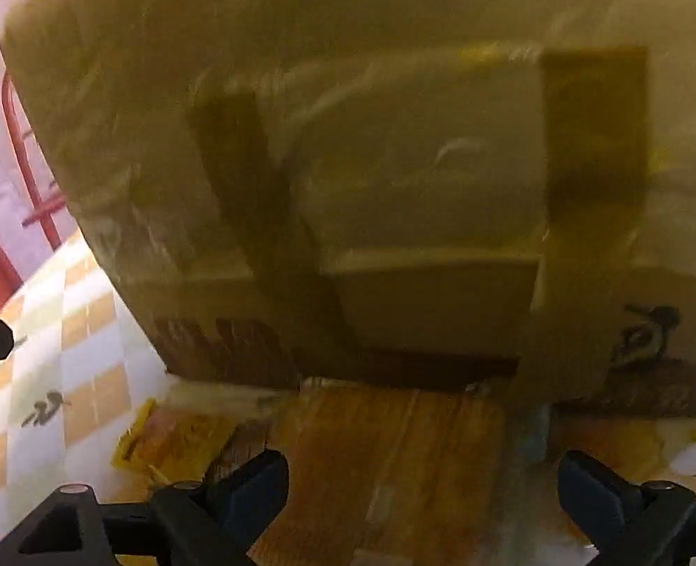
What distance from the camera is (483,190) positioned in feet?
0.477

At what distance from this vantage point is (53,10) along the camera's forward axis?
5.87 inches

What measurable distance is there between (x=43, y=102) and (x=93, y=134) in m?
0.033

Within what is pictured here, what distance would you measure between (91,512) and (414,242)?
124 mm

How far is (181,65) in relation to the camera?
0.151 meters

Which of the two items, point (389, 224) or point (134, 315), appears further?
point (134, 315)

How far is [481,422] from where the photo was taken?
16.9 centimetres

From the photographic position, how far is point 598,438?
0.185 metres

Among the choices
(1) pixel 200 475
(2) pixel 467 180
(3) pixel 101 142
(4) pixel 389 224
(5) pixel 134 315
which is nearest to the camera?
(2) pixel 467 180

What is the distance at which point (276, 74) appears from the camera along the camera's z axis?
0.470ft

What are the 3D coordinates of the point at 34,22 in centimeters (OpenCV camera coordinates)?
(-12.4, -10.2, 15.5)

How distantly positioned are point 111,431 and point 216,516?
225 millimetres

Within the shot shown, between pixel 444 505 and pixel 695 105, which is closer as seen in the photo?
pixel 695 105

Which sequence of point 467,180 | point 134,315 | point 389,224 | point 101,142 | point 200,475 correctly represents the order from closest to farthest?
point 467,180
point 389,224
point 101,142
point 200,475
point 134,315

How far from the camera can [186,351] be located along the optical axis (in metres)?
0.270

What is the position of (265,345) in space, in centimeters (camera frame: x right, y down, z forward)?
(-3.8, 2.8, 23.8)

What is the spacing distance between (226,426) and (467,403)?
129 mm

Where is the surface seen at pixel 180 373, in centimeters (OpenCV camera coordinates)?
(-10.0, 5.1, 29.2)

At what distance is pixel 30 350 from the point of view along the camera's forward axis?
387mm

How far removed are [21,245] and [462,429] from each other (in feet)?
3.266

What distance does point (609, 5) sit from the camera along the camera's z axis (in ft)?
0.327

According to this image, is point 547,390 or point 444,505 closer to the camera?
point 444,505

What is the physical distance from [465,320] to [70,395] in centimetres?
28.2
